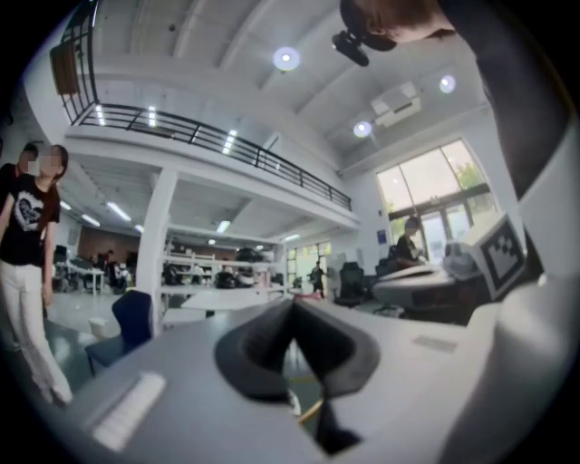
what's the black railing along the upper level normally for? It keeps people from falling off the upper level.
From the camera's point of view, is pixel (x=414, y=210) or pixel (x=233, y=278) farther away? pixel (x=414, y=210)
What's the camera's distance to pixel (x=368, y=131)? ~10.4 ft
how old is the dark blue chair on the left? Can't tell the chair's age from a photo.
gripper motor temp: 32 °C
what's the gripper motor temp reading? 32 °C
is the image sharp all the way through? No, it's fairly soft and blurry, especially in the background.
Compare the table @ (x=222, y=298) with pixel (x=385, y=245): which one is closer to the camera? the table @ (x=222, y=298)
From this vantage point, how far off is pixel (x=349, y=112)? ~11.2 ft
